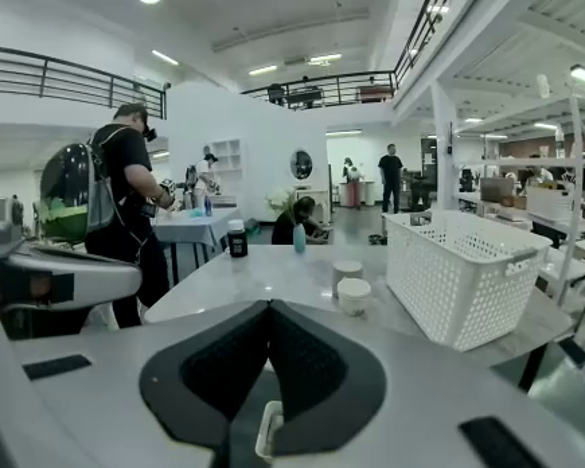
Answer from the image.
For this image, determine the depth of pixel (435, 66). Answer: 1.93 m
How distant is pixel (174, 116) from pixel (171, 50)? Answer: 1.89 m
From the camera's viewpoint, is pixel (171, 50) closer in than pixel (435, 230)? True or false? Answer: false
Which sits further from the lens, pixel (242, 61) or pixel (301, 128)? Answer: pixel (242, 61)
From pixel (301, 128), how far is pixel (242, 61)? Answer: 3.34 m
Say the depth of pixel (174, 116). Answer: 3.86 m
What is the depth value of pixel (145, 51)? Answer: 3.08 m
